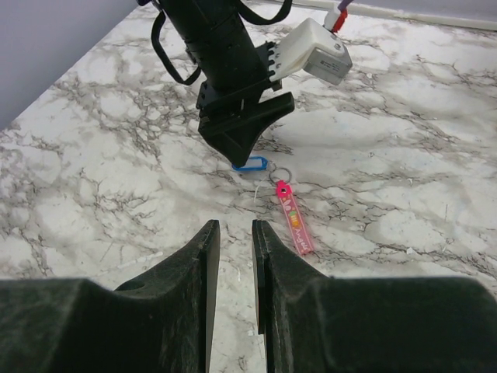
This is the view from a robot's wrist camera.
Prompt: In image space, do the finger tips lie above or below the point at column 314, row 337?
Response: above

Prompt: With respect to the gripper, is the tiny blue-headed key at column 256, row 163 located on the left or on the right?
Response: right

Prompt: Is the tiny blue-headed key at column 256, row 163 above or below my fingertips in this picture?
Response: above

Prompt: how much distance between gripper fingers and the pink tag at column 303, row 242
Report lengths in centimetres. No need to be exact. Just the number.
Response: 20

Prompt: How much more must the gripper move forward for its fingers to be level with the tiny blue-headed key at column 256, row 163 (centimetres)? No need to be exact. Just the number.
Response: 21

